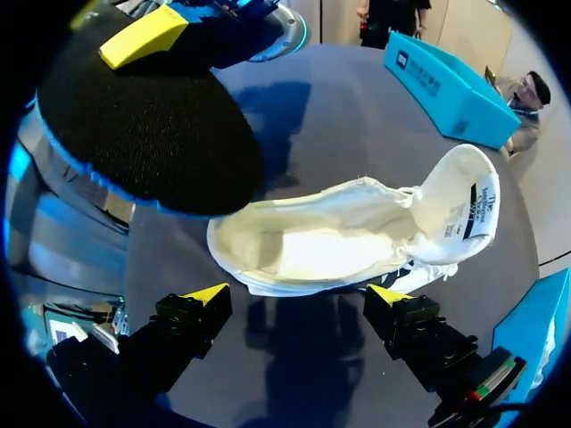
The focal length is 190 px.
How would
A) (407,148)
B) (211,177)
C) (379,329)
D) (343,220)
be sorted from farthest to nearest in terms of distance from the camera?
(407,148) → (343,220) → (379,329) → (211,177)

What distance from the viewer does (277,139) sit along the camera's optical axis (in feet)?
0.948

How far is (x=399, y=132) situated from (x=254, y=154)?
1.053 feet

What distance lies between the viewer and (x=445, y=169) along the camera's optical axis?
0.092 m

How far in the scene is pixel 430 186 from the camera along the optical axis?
0.365 ft

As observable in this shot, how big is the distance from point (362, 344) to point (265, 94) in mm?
481

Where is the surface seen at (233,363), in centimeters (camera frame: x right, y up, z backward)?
(-8.0, -17.9, -17.2)

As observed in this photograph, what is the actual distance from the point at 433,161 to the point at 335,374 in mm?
364

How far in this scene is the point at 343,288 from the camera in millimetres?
203

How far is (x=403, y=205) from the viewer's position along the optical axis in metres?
0.131

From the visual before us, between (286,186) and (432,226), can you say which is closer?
(432,226)

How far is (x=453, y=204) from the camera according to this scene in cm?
9.7

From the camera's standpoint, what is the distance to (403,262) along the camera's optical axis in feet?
0.363

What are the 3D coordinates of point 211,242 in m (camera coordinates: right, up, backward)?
(-0.055, -0.014, -0.110)

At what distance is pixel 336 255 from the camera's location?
0.196m

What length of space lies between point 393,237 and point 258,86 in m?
0.432

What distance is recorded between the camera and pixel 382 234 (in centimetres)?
19.9

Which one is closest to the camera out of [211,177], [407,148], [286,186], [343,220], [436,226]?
[211,177]

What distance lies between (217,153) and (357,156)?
0.248 meters

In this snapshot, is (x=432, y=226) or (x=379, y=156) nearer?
(x=432, y=226)

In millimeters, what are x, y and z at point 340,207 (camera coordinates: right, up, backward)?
(36, 10, -156)

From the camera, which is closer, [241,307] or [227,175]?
[227,175]

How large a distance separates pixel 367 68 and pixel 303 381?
0.718m
